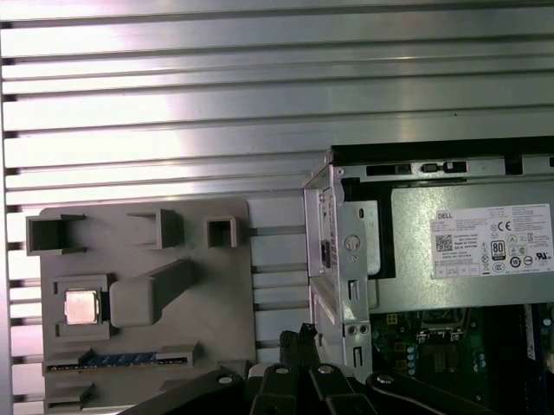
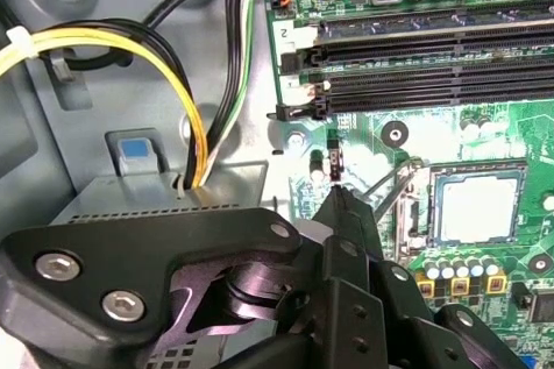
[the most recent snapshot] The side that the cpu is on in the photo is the right.
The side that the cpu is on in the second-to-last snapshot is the left.
